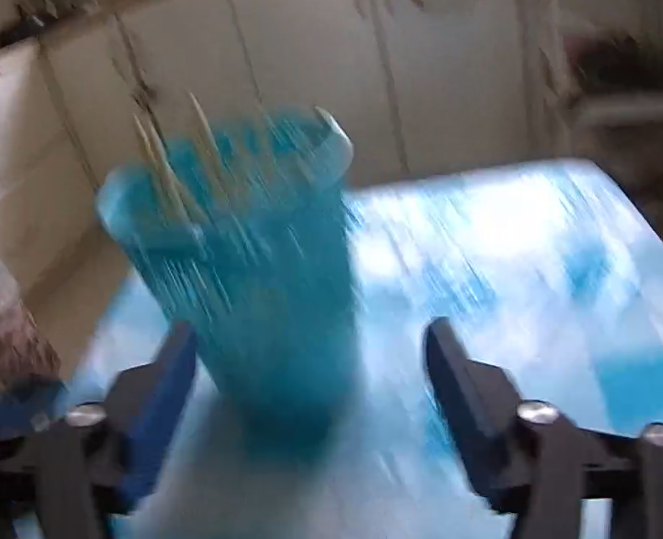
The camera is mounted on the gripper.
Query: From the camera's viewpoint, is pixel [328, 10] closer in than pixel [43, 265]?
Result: Yes.
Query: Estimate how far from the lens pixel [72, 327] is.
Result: 115.9 cm.
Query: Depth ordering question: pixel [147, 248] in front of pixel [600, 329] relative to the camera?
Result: Yes.
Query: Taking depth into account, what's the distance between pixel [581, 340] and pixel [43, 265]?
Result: 153.2 cm.
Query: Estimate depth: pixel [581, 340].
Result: 28.4 cm.
